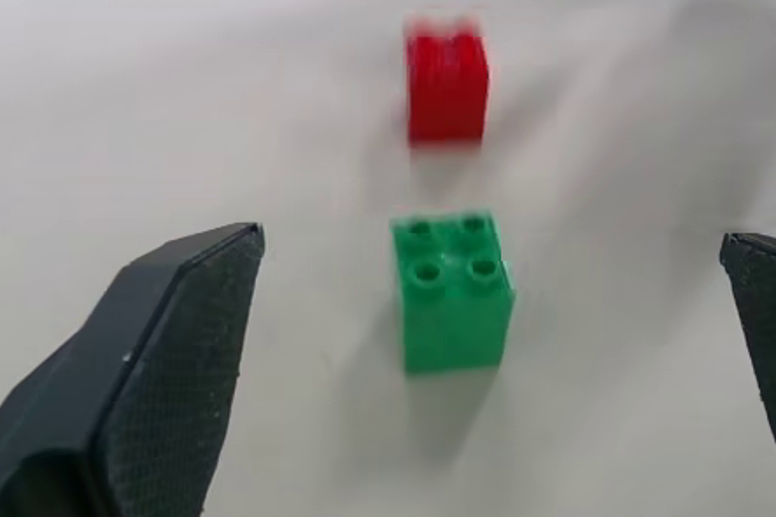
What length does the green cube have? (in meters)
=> My estimate is 0.045 meters.
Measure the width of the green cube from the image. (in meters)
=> My estimate is 0.029 meters.
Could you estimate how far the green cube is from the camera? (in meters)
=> Depth: 0.183 meters.
